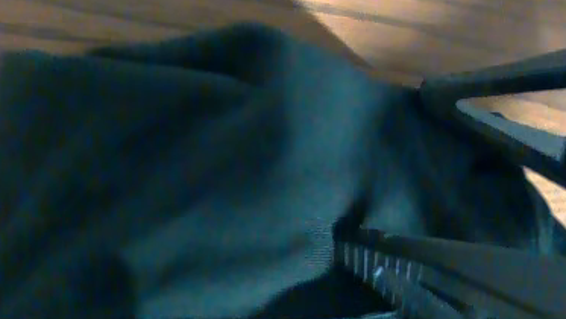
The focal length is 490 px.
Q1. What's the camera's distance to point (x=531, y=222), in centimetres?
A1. 20.2 cm from the camera.

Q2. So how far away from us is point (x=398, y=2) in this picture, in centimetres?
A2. The depth is 20.1 cm.

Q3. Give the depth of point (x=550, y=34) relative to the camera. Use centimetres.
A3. Point (x=550, y=34) sits about 24.6 cm away.

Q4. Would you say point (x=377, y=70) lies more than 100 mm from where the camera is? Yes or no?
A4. yes

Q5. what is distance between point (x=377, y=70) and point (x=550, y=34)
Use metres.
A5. Just about 0.105 m.

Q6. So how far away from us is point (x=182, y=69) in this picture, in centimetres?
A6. It's about 15.9 cm away.

